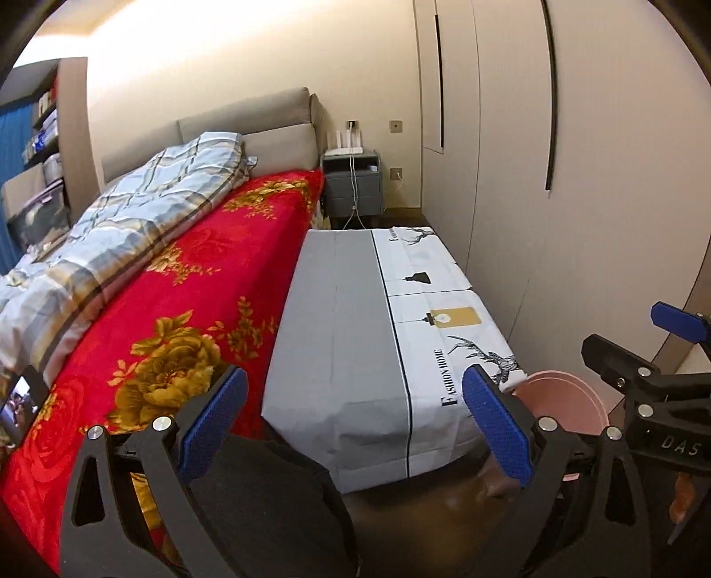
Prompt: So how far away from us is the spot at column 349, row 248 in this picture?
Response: Roughly 87.0 centimetres

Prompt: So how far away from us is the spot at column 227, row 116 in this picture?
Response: Roughly 126.0 centimetres

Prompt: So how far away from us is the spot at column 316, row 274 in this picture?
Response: Roughly 74.5 centimetres

